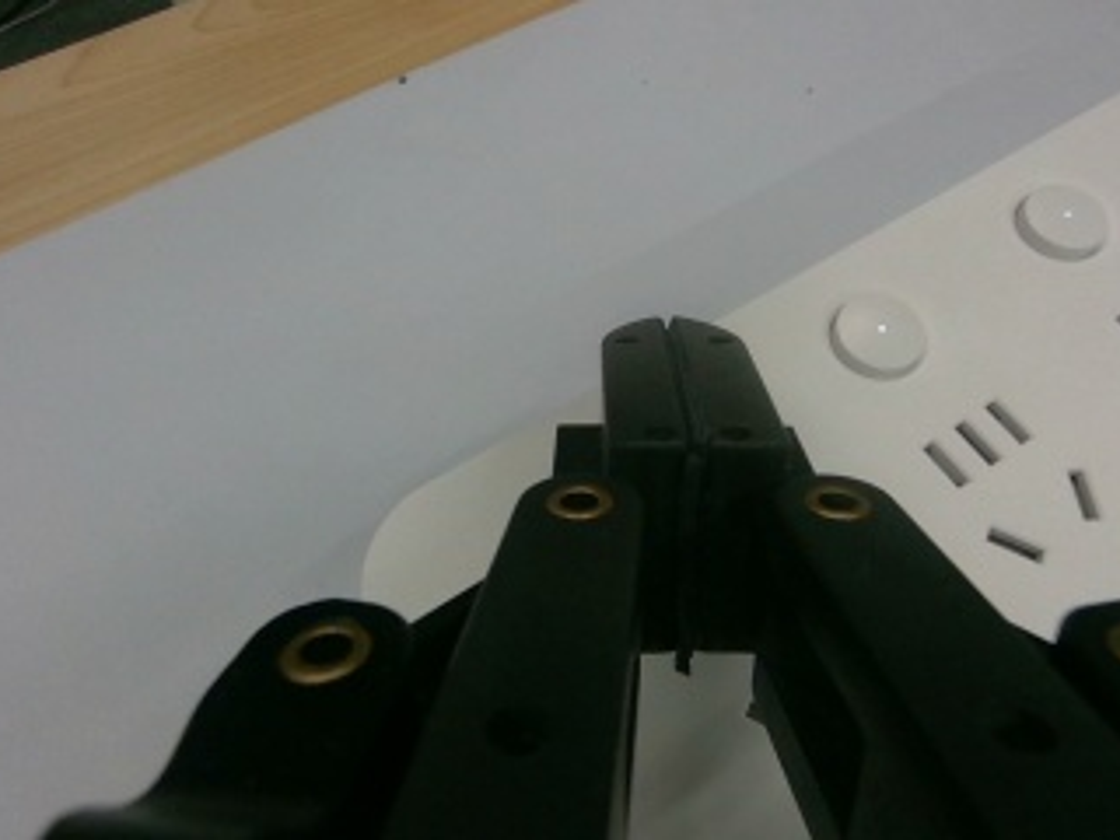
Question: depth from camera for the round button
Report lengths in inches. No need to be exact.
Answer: About 5 inches

